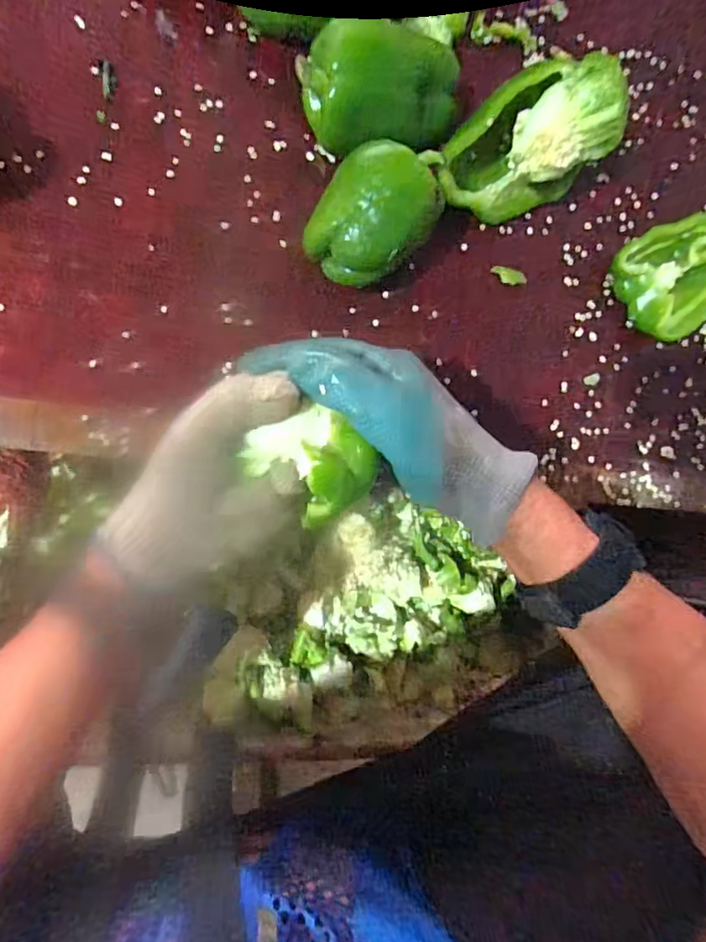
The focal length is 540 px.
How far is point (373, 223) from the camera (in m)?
0.32
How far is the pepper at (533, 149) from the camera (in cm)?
35.7
